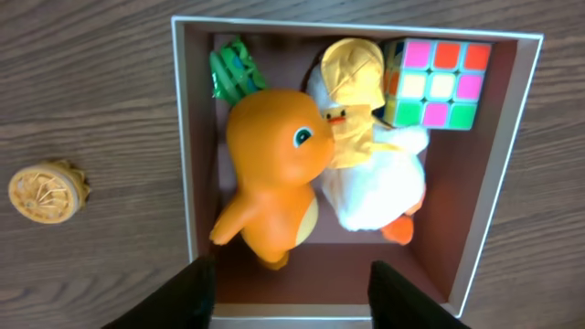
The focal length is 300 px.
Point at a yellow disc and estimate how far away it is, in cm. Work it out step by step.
Pixel: (47, 190)
Edges: (41, 164), (56, 223)
Size in the image = √((56 − 41)² + (223 − 164)²) = 61 px
True size ≈ 5.2 cm
Depth = focal length × true size ÷ size in the image = 300 × 5.2 ÷ 61 = 25.6 cm
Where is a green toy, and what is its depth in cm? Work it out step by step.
Pixel: (239, 79)
Edges: (214, 83), (253, 62)
Size in the image = √((253 − 214)² + (83 − 62)²) = 44 px
True size ≈ 2.9 cm
Depth = focal length × true size ÷ size in the image = 300 × 2.9 ÷ 44 = 19.8 cm
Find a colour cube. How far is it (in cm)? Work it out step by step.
Pixel: (435, 68)
Edges: (384, 81), (480, 86)
Size in the image = √((480 − 384)² + (86 − 81)²) = 96 px
True size ≈ 6.1 cm
Depth = focal length × true size ÷ size in the image = 300 × 6.1 ÷ 96 = 19.1 cm
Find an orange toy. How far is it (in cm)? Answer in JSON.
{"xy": [279, 131], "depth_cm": 15.8}
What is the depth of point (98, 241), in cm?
28.4
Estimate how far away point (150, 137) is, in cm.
25.2
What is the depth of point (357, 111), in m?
0.200
